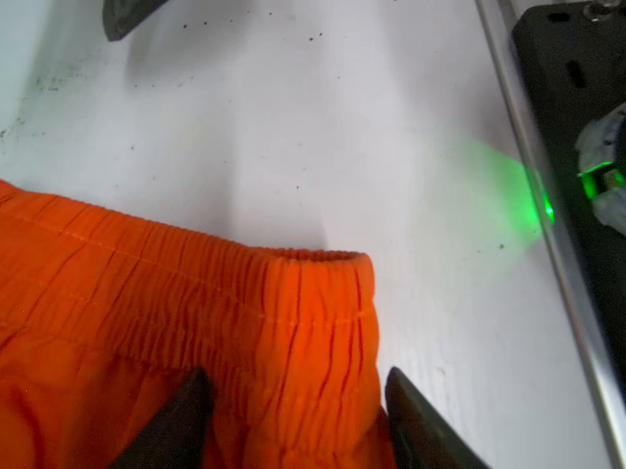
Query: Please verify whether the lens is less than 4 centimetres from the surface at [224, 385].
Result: No.
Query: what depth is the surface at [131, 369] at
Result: 10.0 centimetres.
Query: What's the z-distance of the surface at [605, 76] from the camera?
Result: 13.2 centimetres.
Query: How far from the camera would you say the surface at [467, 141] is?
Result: 13.7 centimetres.
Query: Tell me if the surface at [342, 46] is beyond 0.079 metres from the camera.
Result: Yes.
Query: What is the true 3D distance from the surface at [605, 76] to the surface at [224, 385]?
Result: 20.7 centimetres.
